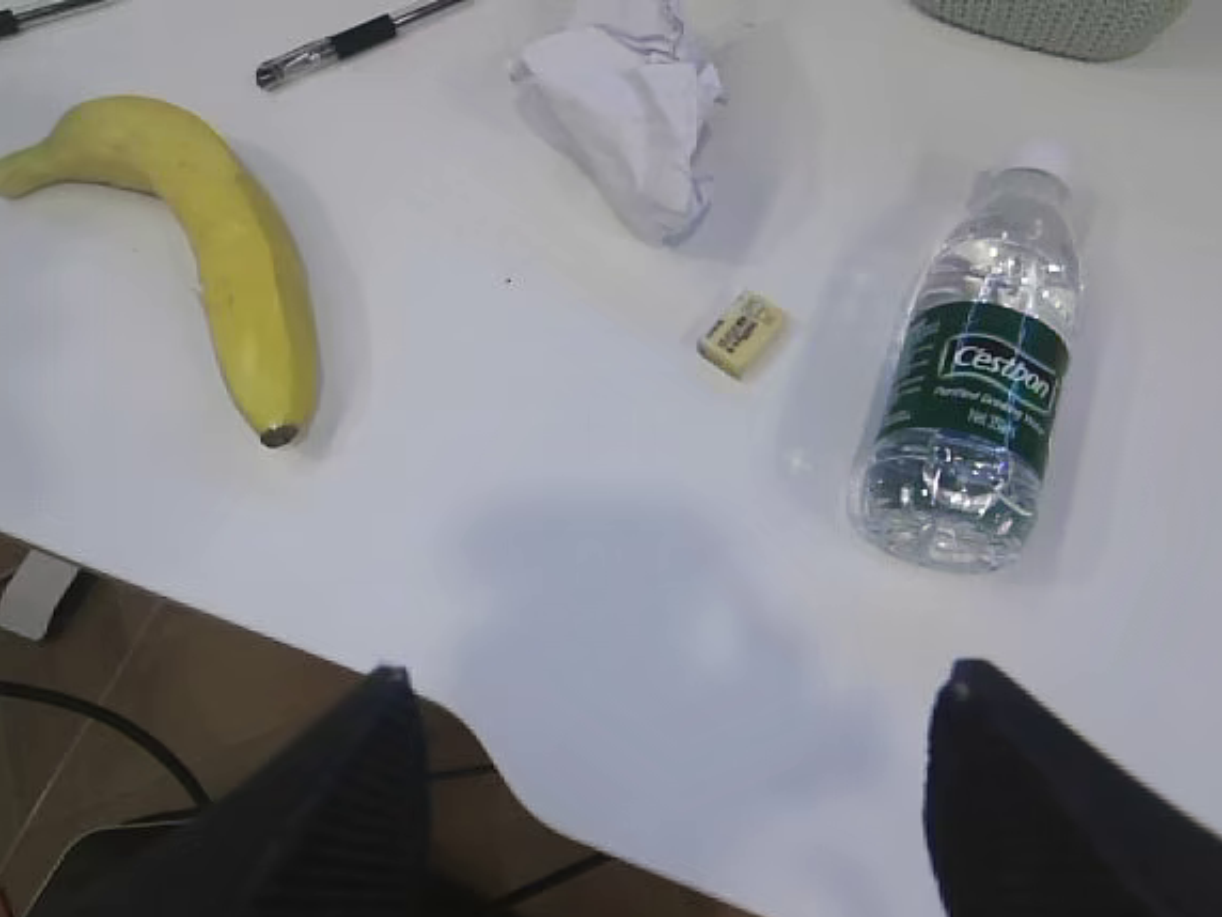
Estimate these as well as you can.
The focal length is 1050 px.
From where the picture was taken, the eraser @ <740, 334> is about 16.5 inches away.
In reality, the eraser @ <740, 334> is 1.4 inches wide.
